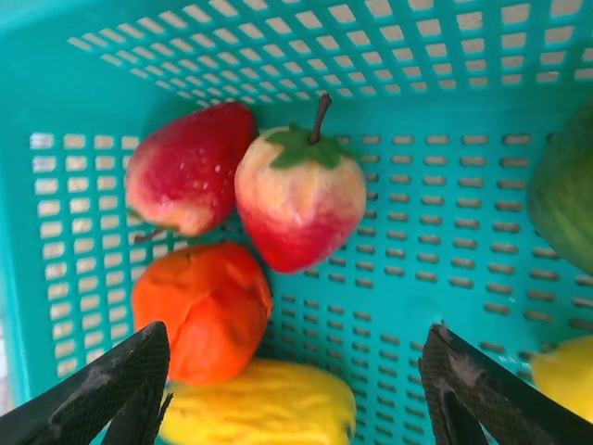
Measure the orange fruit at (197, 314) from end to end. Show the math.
Physical size ≈ 7.1 cm
Opposite edges: (134, 321), (271, 306)
Size in pixels = √((271 - 134)² + (321 - 306)²) = 138 px
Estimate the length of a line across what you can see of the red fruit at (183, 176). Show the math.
Physical size ≈ 5.9 cm
Opposite edges: (169, 226), (203, 109)
Size in pixels = √((203 - 169)² + (226 - 109)²) = 122 px
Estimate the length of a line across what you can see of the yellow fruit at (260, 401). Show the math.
Physical size ≈ 10.3 cm
Opposite edges: (171, 401), (354, 401)
Size in pixels = 354 - 171 = 183 px
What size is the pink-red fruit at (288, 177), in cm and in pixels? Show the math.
Physical size ≈ 5.8 cm
Opposite edges: (260, 135), (336, 249)
Size in pixels = √((336 - 260)² + (249 - 135)²) = 137 px
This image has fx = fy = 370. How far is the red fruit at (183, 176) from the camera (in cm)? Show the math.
Depth = focal length × physical size / size in pixels = 370 × 5.9 / 122 = 17.9 cm
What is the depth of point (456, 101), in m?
0.152
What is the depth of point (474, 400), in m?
0.069
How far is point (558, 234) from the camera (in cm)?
11.1
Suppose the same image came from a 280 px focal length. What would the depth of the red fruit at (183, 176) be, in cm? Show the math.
Depth = focal length × physical size / size in pixels = 280 × 5.9 / 122 = 13.5 cm
